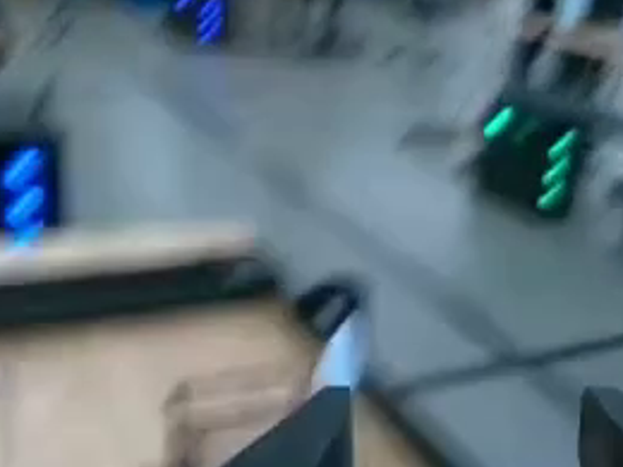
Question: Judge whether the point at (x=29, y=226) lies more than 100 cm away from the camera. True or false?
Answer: True.

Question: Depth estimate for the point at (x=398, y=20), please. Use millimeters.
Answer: Close to 5715 mm.

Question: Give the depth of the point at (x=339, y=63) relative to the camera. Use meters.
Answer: It's about 5.870 m away.

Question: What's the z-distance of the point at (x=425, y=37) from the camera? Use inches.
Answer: 223.3 in.

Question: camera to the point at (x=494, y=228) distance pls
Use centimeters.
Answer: Somewhere near 333.9 cm.

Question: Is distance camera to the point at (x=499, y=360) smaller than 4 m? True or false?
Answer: True.

